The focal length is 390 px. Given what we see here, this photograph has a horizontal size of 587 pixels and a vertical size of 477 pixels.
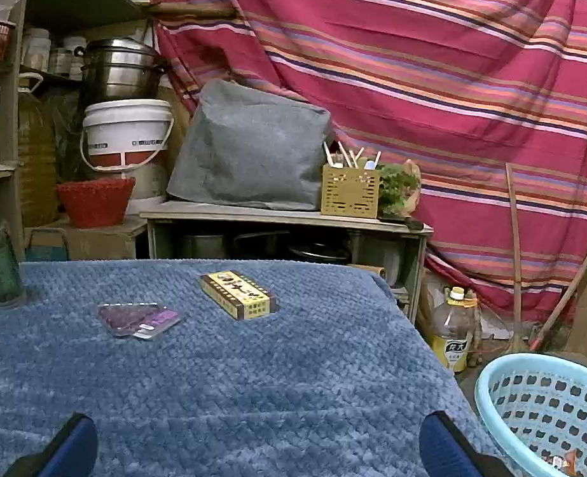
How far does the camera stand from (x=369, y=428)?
0.275 m

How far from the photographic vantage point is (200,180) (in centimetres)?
117.0

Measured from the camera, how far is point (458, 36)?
1.204m

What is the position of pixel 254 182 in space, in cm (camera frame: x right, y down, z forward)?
(-10.5, -15.4, 107.3)

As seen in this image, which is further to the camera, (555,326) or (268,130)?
(555,326)

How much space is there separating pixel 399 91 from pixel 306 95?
1.077 ft

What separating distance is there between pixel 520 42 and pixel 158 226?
149.6 centimetres

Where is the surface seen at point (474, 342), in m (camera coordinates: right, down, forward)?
(0.675, 0.357, 1.303)

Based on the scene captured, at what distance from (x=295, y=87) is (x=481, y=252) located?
92.2 cm

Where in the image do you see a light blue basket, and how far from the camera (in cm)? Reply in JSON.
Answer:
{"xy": [573, 429], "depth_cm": 36.1}

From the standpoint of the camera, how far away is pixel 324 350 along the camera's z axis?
40.1cm

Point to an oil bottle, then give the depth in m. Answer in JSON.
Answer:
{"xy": [452, 331], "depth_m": 1.211}

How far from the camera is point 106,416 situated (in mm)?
266

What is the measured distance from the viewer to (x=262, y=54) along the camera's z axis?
1267 millimetres

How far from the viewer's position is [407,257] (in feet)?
3.401

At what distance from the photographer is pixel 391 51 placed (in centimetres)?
126.0

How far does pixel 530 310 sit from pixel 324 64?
1260 mm

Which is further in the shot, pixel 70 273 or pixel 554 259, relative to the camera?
pixel 554 259

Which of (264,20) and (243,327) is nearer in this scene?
(243,327)
